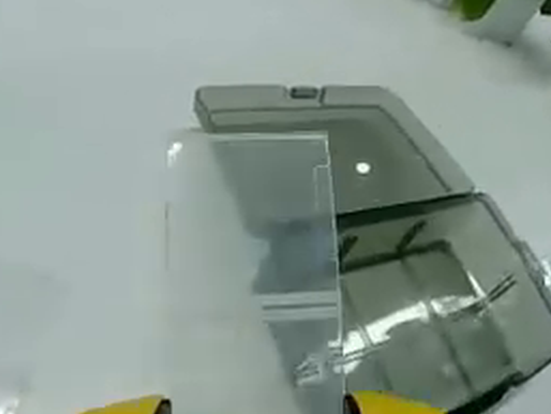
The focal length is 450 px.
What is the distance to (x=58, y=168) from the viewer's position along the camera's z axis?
24.4 centimetres

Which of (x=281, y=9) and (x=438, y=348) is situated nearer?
(x=438, y=348)

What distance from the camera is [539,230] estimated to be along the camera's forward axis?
1.156 ft

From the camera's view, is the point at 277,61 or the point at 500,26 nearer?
the point at 277,61

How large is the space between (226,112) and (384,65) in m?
0.234

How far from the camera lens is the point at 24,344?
178 mm

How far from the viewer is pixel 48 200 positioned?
0.229 meters

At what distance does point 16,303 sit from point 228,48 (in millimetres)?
274

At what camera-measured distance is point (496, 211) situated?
27.0cm

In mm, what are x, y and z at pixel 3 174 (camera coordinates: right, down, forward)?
(-158, -18, 229)

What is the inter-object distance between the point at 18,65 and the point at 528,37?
851 millimetres

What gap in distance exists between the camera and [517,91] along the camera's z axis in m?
0.533

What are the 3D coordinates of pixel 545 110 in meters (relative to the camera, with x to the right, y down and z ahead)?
(0.369, -0.129, 0.528)

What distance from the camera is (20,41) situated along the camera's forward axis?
30.4 centimetres

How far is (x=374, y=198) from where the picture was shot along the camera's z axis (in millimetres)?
265

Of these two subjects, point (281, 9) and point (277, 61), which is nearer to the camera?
point (277, 61)

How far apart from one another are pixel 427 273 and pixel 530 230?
14.4 cm
